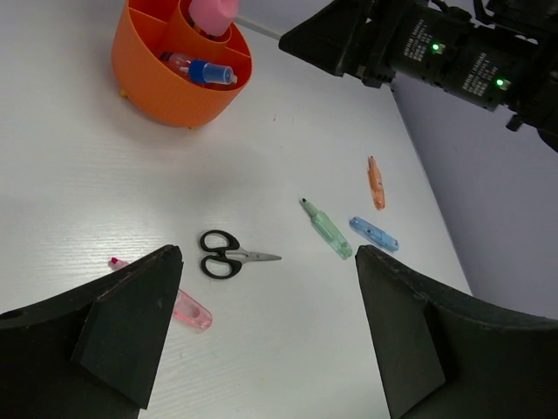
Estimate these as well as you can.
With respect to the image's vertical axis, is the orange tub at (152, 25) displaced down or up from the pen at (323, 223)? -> up
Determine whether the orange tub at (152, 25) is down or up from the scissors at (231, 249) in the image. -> up
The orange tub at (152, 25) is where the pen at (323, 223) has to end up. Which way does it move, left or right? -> left
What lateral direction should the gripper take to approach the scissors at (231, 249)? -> left
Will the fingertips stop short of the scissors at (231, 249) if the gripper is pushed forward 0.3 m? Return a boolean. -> false
